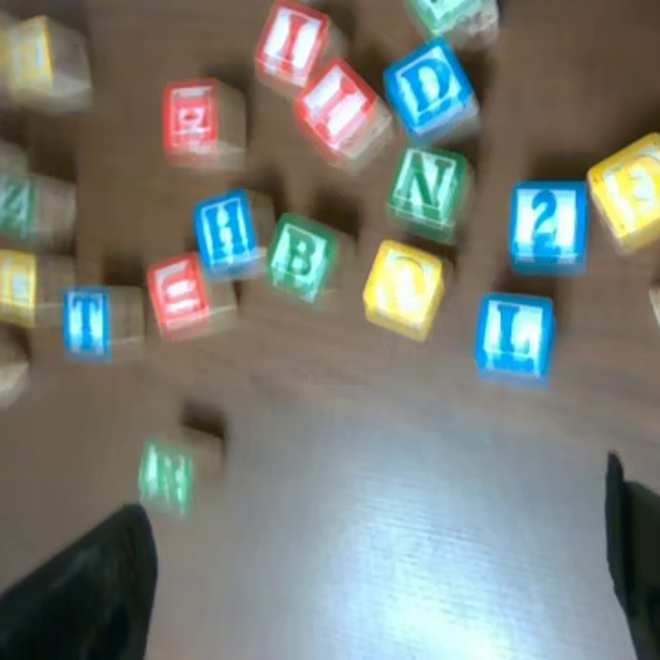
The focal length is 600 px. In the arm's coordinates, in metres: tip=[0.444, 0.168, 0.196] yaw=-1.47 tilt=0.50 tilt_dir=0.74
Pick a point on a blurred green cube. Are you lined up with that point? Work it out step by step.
Blurred green cube: at (169, 472)
Going straight down, the gripper lands at: (498, 390)
Offset right in the picture ≈ -0.166 m
Offset up in the picture ≈ -0.048 m
Picture right, in the arm's axes = (cos(yaw), sin(yaw)) = (cos(-1.47), sin(-1.47)) = (0.101, -0.995)
Picture up, in the arm's axes = (-sin(yaw), cos(yaw)) = (0.995, 0.101)
Move = offset right · picture right + offset up · picture up = -0.166 · (0.101, -0.995) + (-0.048) · (0.995, 0.101) = (-0.065, 0.160) m
New position = tip + move = (0.444, 0.168) + (-0.065, 0.160) = (0.379, 0.328) m
Length of the move = √((-0.065)² + 0.160²) = 0.173 m
Lined up (within 0.02 m)? 0.173 ≥ 0.02, so no
